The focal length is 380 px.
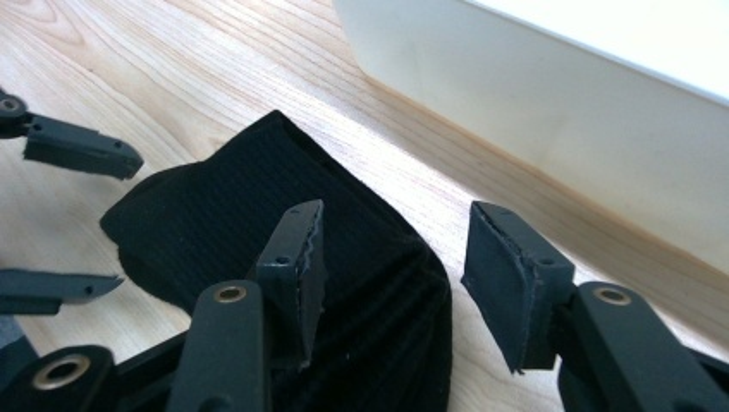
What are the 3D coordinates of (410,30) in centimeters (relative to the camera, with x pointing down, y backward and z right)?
(-6.0, -12.7, 1.6)

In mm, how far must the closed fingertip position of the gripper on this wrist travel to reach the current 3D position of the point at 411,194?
54

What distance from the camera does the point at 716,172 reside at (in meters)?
0.091

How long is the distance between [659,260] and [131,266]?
0.210 meters

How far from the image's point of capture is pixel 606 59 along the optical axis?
3.32 inches

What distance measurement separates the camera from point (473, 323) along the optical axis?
141 mm

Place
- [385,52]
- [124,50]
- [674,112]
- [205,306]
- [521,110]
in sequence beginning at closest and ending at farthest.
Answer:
[205,306], [674,112], [521,110], [385,52], [124,50]

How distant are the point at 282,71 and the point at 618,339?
0.194 m

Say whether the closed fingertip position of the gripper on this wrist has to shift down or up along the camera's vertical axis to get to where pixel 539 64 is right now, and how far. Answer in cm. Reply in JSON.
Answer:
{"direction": "up", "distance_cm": 4.5}

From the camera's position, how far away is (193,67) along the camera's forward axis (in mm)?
218

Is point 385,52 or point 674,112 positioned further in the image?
point 385,52

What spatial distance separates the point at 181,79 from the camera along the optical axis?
217 millimetres

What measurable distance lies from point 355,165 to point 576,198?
0.094m

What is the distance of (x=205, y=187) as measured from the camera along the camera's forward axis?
0.516ft

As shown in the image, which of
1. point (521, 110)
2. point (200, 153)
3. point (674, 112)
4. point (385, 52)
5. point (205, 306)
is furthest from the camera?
point (200, 153)

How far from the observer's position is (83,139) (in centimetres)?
15.4

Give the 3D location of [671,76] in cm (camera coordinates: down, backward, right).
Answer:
(-2.7, -7.8, 6.5)

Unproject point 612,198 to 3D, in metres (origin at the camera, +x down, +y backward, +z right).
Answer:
(-0.003, -0.131, 0.088)

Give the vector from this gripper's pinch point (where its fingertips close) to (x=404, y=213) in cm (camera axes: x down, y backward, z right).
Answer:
(-0.3, -4.9, 0.9)

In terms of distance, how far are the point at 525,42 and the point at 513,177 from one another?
0.072 metres

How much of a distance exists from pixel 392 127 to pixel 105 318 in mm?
160

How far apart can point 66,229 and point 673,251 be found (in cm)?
27.6

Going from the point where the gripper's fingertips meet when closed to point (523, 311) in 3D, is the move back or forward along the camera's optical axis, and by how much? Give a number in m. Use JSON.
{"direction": "back", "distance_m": 0.040}

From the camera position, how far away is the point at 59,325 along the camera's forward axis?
17.5 centimetres

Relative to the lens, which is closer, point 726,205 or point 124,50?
point 726,205

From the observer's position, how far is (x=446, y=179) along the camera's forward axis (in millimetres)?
163
